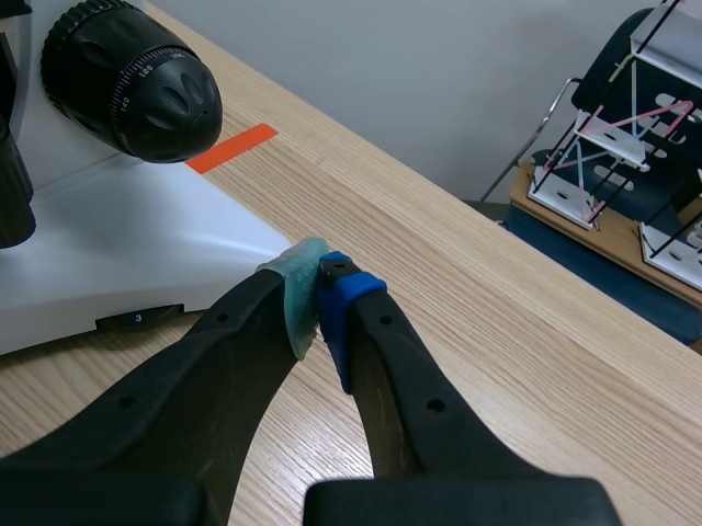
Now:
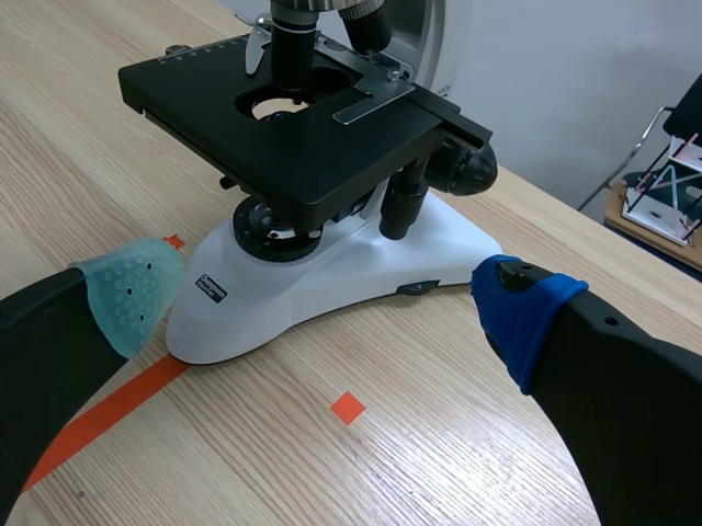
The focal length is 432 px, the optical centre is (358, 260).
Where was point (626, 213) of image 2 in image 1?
[532, 193]
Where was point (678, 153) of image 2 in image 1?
[583, 128]
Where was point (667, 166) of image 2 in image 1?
[573, 141]
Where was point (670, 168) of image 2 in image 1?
[576, 144]
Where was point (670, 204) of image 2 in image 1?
[576, 183]
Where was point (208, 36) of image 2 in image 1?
out of view
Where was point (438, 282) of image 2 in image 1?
[181, 307]
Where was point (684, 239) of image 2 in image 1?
[590, 222]
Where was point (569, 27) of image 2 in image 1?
out of view
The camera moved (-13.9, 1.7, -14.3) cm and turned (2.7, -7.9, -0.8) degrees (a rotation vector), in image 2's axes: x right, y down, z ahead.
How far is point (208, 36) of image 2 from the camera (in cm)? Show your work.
Match in image 1: out of view, so can't triangulate
Depth ~ 66.7 cm
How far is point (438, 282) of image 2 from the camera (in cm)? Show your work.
Match in image 1: (181, 307)
Lens distortion: small
With the camera's turn undone = (181, 307) rotated by (-2.7, 7.9, 0.8) degrees = (246, 323)
Parallax in x = 246 - 438 = -192 px
Pixels from centre = 246 - 358 = -112 px
Depth = (focal length * move right - pixels from centre * move ahead) / parallax = (432 * (-13.9) - (-112) * (-14.3)) / (-192) = (-6004.8 - 1601.6) / (-192) = -7606.4 / (-192) = 39.6 cm
